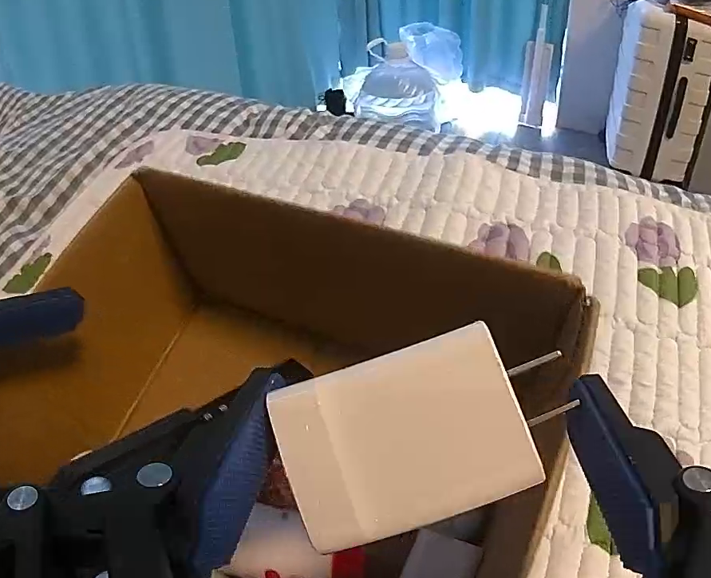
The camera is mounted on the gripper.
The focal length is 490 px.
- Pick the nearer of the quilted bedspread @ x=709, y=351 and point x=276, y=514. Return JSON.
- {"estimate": "point x=276, y=514"}
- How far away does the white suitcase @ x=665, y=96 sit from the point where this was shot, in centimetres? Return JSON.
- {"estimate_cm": 118.1}
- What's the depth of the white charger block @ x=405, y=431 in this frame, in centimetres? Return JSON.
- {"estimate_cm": 9.8}
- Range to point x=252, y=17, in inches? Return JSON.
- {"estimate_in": 54.1}
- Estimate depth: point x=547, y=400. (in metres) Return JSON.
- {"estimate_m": 0.174}
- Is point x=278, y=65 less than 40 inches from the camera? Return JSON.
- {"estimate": false}
